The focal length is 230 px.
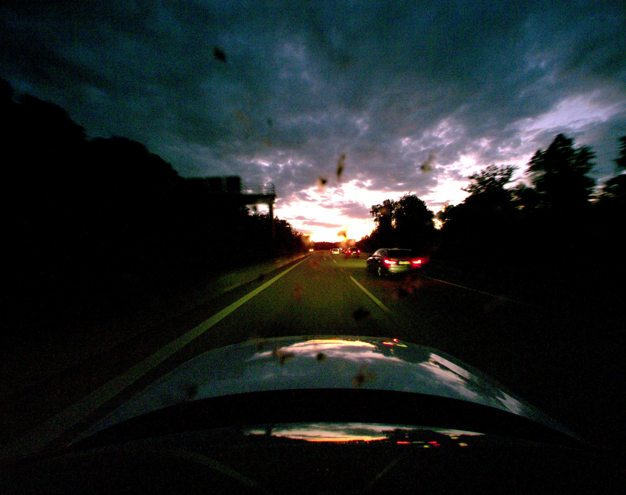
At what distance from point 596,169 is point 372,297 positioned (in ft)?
319

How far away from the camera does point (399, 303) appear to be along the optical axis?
19.8ft

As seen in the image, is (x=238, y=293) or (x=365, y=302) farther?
(x=238, y=293)

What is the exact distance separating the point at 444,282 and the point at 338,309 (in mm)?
6065

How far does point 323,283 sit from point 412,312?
4798mm

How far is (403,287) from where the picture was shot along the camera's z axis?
846 centimetres

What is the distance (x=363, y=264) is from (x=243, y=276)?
12276mm

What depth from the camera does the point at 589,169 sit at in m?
64.6

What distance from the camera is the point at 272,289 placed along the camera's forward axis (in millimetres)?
8296

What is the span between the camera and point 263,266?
563 inches

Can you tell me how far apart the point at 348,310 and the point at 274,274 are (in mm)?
8106

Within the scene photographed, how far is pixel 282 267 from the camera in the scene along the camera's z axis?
17443 millimetres

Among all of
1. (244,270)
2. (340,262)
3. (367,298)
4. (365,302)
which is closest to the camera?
(365,302)

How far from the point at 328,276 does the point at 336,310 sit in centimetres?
646

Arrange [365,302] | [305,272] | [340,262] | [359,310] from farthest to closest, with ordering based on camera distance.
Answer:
[340,262] > [305,272] > [365,302] > [359,310]

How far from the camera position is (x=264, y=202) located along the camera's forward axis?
76.5 feet

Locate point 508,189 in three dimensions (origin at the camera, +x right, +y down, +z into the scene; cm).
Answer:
(5601, -1649, 6883)

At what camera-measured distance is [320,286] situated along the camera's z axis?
28.7ft

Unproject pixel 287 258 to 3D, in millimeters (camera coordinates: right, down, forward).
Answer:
(-3078, 1286, 24274)

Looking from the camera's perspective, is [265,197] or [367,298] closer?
[367,298]

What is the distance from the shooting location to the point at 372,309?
5502mm

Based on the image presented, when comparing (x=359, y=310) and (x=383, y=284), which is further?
(x=383, y=284)

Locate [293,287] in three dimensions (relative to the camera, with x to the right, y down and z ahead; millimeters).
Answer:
(-889, 1512, 8649)
